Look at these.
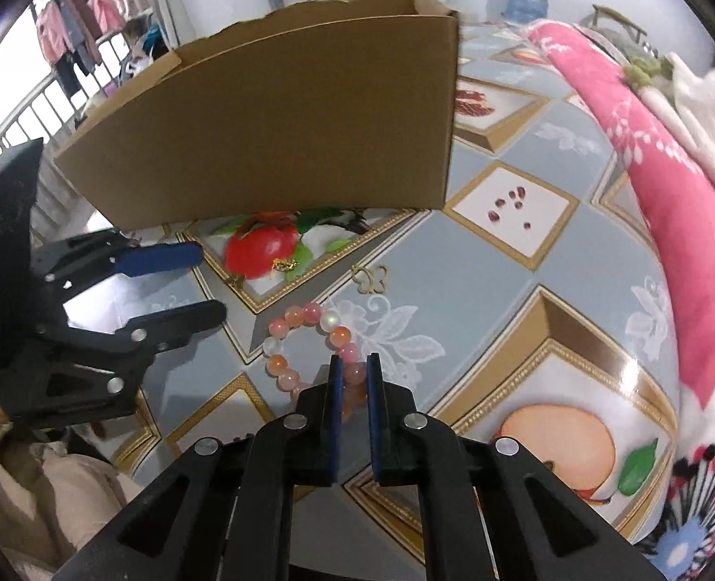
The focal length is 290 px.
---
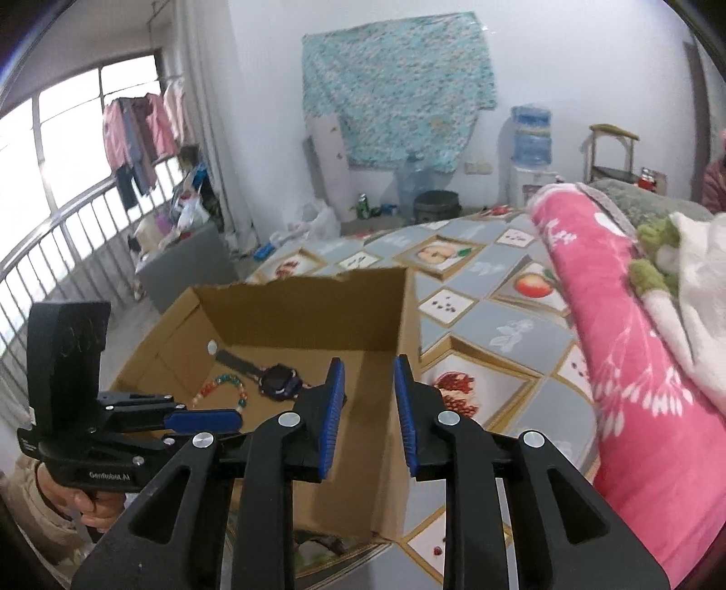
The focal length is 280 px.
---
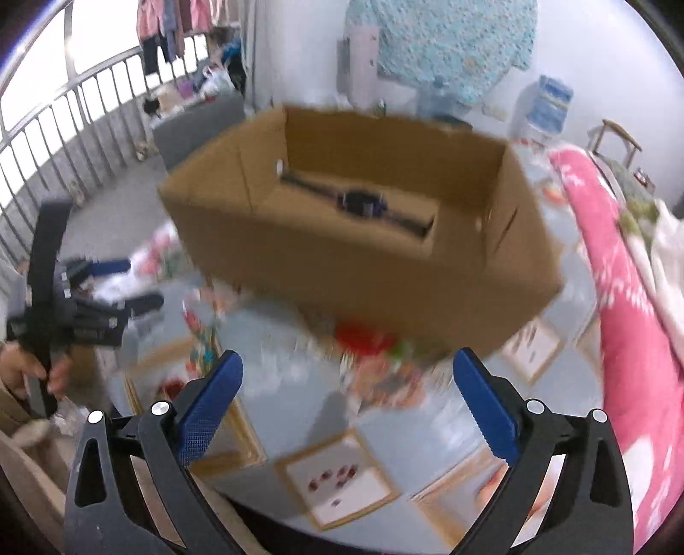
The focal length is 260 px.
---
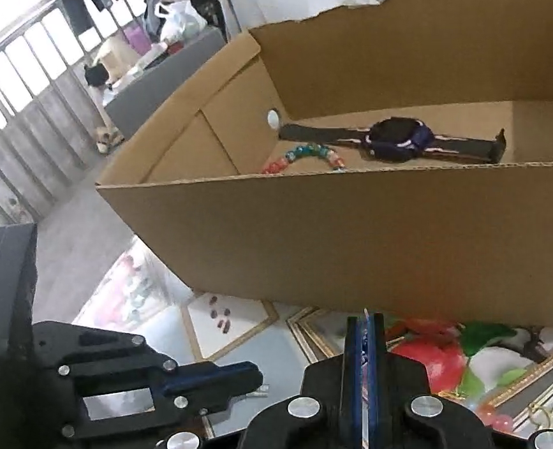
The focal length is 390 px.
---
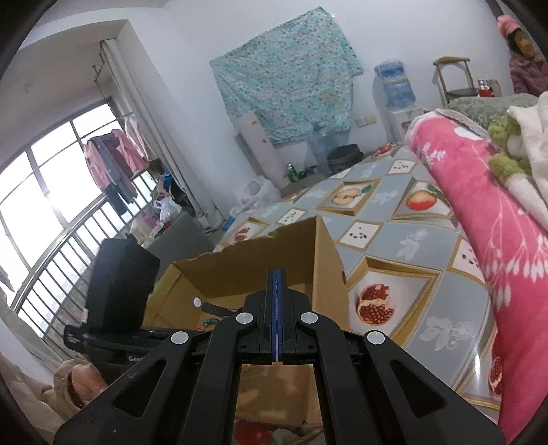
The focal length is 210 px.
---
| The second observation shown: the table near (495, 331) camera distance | 30.0 cm |
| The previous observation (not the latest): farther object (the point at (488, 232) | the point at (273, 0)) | the point at (273, 0) |
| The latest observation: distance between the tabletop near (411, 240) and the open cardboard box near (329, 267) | 14.9 cm |
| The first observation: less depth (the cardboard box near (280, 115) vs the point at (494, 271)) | the cardboard box near (280, 115) |
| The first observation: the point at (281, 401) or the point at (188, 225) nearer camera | the point at (281, 401) |
